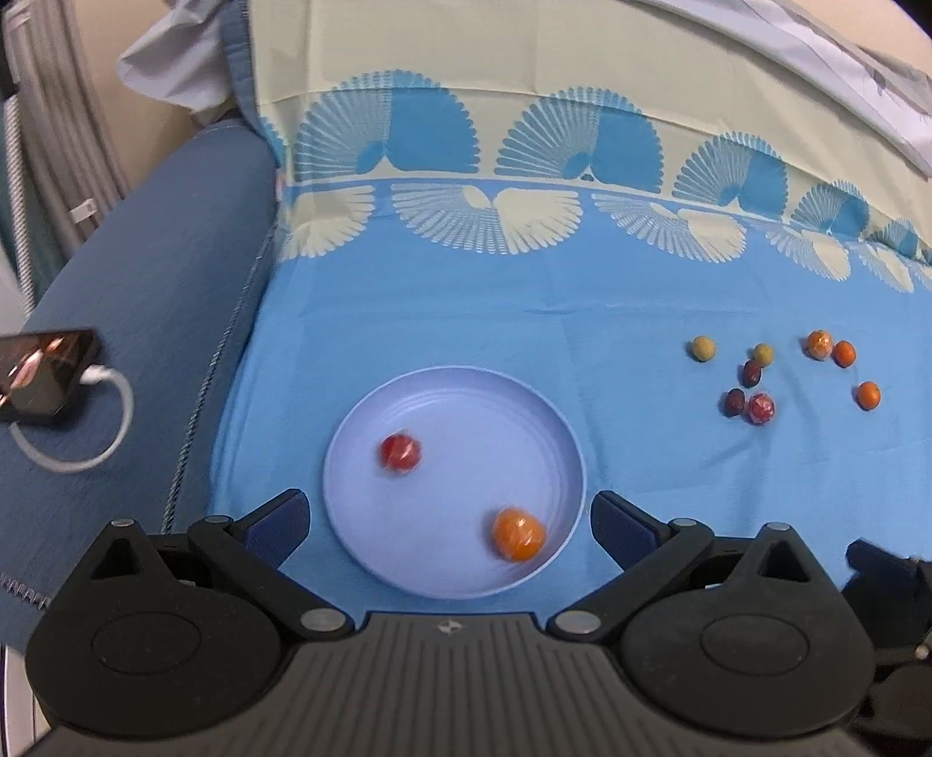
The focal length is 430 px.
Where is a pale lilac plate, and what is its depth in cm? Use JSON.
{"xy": [442, 384], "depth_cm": 38.2}
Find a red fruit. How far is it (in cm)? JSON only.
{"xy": [400, 450], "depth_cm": 33.2}
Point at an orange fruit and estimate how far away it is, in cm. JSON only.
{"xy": [519, 535], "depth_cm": 28.6}
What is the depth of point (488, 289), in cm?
48.7
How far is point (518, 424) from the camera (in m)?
0.365
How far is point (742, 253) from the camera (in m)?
0.546
